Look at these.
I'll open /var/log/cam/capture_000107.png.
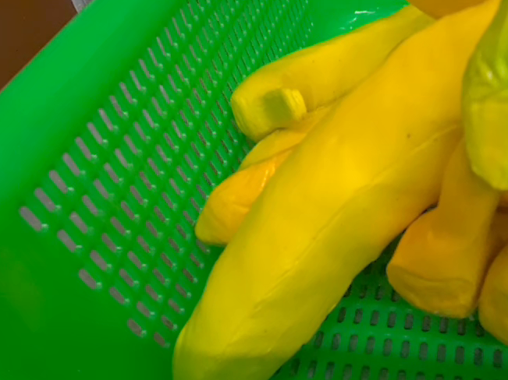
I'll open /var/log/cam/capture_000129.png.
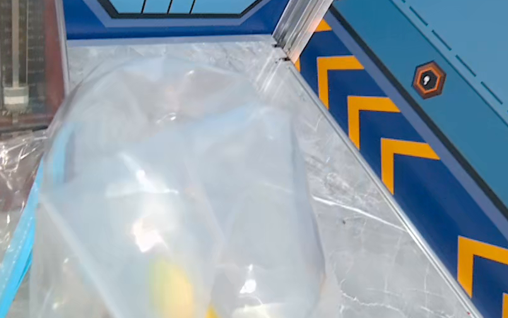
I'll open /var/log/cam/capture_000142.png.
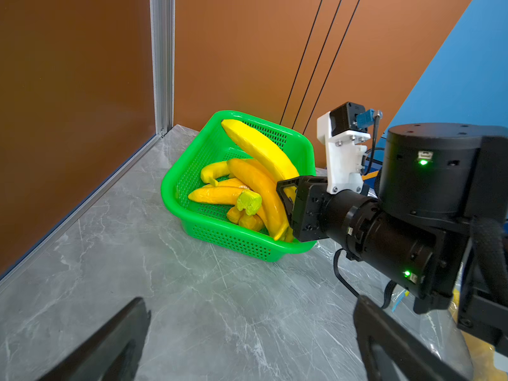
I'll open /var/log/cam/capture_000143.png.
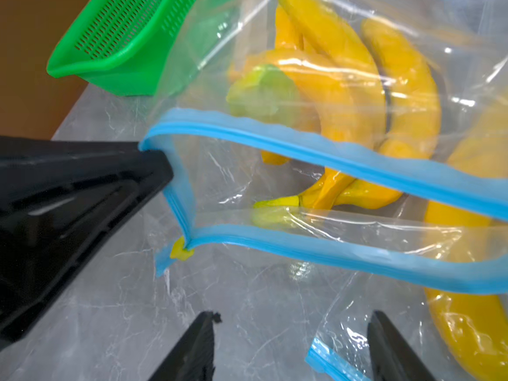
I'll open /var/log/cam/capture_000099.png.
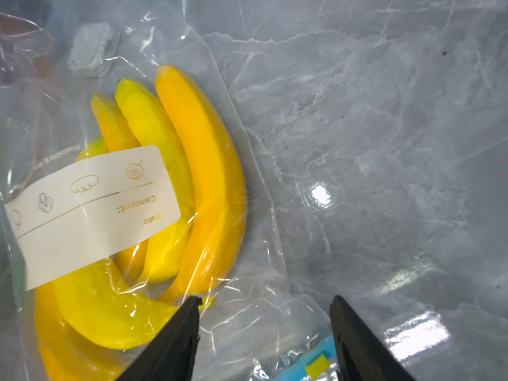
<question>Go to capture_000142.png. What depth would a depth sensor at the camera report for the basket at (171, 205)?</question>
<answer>30.1 cm.</answer>
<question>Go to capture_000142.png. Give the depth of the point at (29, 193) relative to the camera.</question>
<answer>30.8 cm.</answer>
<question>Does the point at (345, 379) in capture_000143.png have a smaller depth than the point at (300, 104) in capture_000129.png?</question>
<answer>Yes.</answer>
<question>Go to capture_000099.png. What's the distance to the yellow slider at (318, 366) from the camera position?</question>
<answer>13.3 cm.</answer>
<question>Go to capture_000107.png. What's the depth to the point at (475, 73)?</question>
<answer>8.5 cm.</answer>
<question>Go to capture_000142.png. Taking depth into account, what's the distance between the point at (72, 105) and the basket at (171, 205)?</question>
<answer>23.2 cm.</answer>
